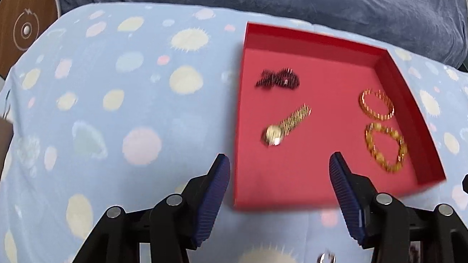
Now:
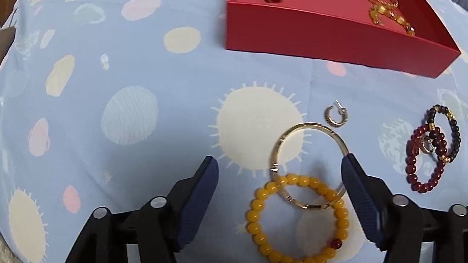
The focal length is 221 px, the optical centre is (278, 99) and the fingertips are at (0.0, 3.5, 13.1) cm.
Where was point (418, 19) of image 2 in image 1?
[411, 133]
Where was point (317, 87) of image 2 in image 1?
[312, 239]
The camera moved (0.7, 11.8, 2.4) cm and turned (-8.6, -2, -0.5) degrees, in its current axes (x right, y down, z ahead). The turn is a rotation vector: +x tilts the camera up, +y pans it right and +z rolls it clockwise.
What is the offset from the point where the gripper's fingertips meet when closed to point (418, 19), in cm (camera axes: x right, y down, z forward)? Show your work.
Same point in image 1: (411, 133)
Lens distortion: too large to triangulate
Estimated depth ≈ 24.3 cm
Right of the camera ≈ 19.1 cm
Down from the camera ≈ -10.9 cm
Offset = (right, down, depth) - fingertips = (19.1, -10.9, 24.3) - (0.0, 3.5, 13.1) = (19.1, -14.4, 11.2) cm
If I closed now, would that point be between the fingertips? no
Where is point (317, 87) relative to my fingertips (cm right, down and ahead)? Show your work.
Same point in image 1: (312, 239)
Lens distortion: too large to triangulate
Estimated depth ≈ 17.5 cm
Right of the camera = (x - centre x) · depth / focal length = (317 - 278) · 17.5 / 221 = 3.1 cm
Down from the camera = (y - centre y) · depth / focal length = (87 - 99) · 17.5 / 221 = -1.0 cm
Offset = (right, down, depth) - fingertips = (3.1, -1.0, 17.5) - (0.0, 3.5, 13.1) = (3.1, -4.5, 4.4) cm
If I closed now, would that point be between the fingertips? no
